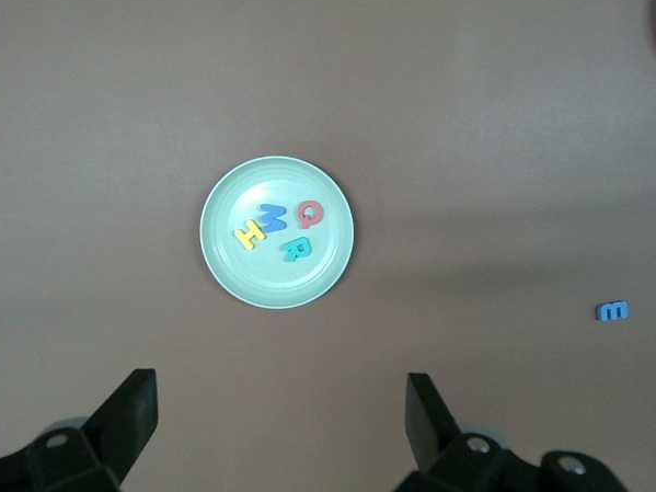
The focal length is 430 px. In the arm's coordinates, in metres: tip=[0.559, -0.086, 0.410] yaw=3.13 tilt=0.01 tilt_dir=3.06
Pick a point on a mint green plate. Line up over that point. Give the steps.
Mint green plate: pixel (260, 275)
Going straight down, the gripper lands at: (300, 253)
Gap right in the picture: about -0.055 m
Gap up in the picture: about -0.030 m
Picture right, in the arm's axes = (cos(yaw), sin(yaw)) = (cos(3.13), sin(3.13)) = (-1.000, 0.012)
Picture up, in the arm's axes = (-sin(yaw), cos(yaw)) = (-0.012, -1.000)
Move = gap right * picture right + gap up * picture up = -0.055 * (-1.000, 0.012) + (-0.030) * (-0.012, -1.000) = (0.055, 0.029) m
Target = tip + move = (0.559, -0.086) + (0.055, 0.029) = (0.614, -0.057) m
Length of the move = sqrt(0.055^2 + 0.029^2) = 0.062 m
Lined up before moving (within 0.02 m)? 0.062 >= 0.02, so no
